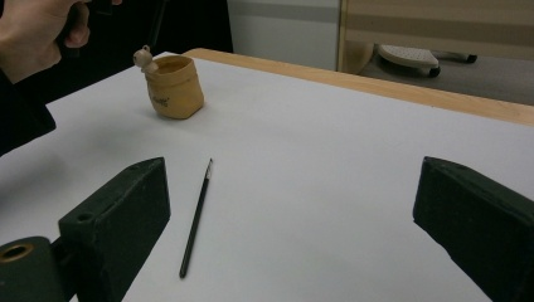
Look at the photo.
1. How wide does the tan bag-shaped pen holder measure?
8 cm
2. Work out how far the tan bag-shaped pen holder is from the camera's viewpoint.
39 cm
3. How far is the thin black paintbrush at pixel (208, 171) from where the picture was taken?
32 cm
